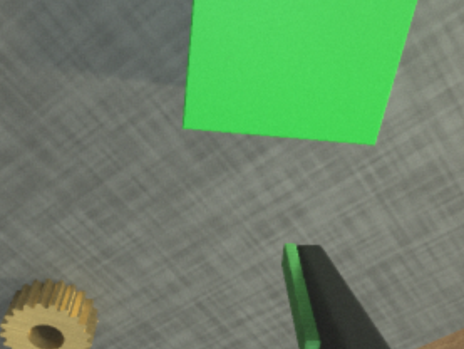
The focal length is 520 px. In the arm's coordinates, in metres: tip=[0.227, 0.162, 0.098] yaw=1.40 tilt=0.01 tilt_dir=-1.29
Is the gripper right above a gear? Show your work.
Gear: pixel (51, 311)
Going straight down, the gripper lands at: (135, 99)
Offset right in the picture ≈ -0.033 m
Offset up in the picture ≈ -0.079 m
Picture right, in the arm's axes = (cos(yaw), sin(yaw)) = (cos(1.40), sin(1.40)) = (0.170, 0.985)
Picture up, in the arm's axes = (-sin(yaw), cos(yaw)) = (-0.985, 0.170)
Move = offset right × picture right + offset up × picture up = -0.033 × (0.170, 0.985) + (-0.079) × (-0.985, 0.170) = (0.072, -0.046) m
Target = tip + move = (0.227, 0.162) + (0.072, -0.046) = (0.299, 0.116) m
Distance to move = √(0.072² + (-0.046)²) = 0.085 m
Lined up (within 0.02 m)? 0.085 ≥ 0.02, so no
